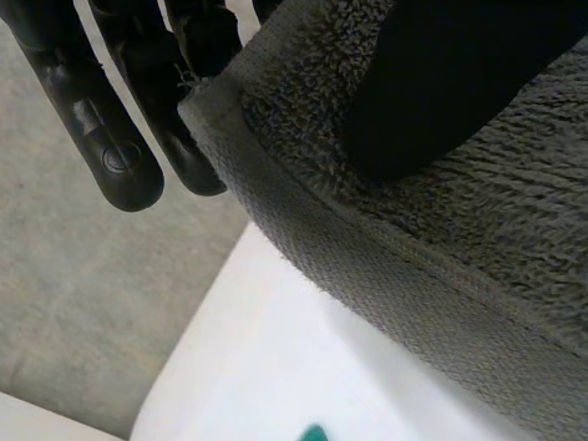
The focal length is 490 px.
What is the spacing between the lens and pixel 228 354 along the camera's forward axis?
37.9 cm

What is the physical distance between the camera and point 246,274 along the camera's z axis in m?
0.45

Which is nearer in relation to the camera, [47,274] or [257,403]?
[257,403]

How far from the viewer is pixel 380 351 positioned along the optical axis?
0.22 metres

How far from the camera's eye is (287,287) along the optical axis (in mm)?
344

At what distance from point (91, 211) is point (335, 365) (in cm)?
33.8

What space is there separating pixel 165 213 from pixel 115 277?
85 millimetres

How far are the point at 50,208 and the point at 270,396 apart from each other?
317mm

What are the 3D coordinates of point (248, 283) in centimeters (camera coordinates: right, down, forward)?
(-4.0, 5.4, 42.3)

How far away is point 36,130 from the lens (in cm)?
45.2

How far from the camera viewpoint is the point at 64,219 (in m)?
0.48

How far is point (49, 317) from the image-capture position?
0.49 meters

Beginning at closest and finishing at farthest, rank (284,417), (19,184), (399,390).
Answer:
(399,390) → (284,417) → (19,184)

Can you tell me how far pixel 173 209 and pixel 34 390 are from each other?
0.801ft

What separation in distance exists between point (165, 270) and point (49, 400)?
188 mm

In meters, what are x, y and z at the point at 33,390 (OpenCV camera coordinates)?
(-0.278, 0.181, 0.506)

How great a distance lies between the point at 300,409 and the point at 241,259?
24.5 centimetres

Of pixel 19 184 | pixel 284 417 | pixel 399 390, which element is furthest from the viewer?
pixel 19 184

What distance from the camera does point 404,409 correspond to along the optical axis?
190mm

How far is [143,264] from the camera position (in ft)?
1.67

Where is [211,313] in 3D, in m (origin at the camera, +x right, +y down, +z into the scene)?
(-0.082, 0.091, 0.482)

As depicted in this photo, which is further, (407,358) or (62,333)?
(62,333)

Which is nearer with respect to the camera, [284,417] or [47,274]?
[284,417]
